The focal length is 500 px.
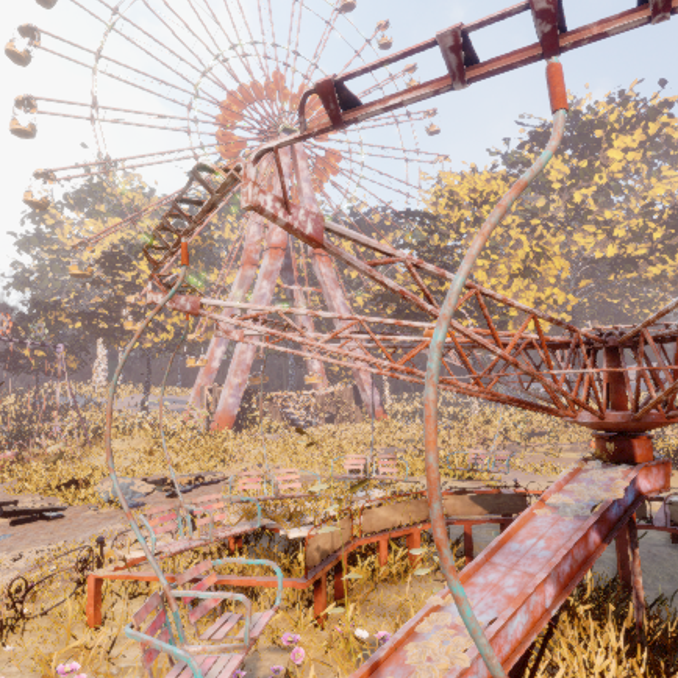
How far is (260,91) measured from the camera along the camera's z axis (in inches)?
1783

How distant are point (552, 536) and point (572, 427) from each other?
37365 mm

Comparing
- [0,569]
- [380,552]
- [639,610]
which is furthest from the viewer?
[0,569]

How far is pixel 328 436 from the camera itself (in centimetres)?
3802

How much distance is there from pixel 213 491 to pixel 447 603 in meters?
14.2

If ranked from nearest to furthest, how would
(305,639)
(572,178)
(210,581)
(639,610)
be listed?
1. (210,581)
2. (639,610)
3. (305,639)
4. (572,178)

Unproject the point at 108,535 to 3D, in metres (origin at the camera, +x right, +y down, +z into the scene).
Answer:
(-4.71, 3.98, 10.07)

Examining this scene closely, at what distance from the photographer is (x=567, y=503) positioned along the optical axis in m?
4.90

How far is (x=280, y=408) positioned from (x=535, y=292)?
21492mm

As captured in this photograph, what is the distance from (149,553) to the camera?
10.4 feet

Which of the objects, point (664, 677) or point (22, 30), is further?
point (22, 30)

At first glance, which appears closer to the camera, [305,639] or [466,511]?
[305,639]

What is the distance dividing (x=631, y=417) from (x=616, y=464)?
563 millimetres

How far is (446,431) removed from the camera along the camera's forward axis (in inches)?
1396

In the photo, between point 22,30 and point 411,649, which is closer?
point 411,649

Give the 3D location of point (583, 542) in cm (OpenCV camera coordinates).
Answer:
(208, 174, 443)

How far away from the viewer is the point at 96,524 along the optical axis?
12629 millimetres

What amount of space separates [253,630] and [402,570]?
4.88 meters

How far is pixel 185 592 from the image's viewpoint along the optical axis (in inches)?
122

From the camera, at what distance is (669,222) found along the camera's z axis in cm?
4468

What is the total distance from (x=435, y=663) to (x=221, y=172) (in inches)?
133

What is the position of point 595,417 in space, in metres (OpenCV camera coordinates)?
(2.65, 0.81, 5.33)

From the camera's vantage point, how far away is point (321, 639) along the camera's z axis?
235 inches
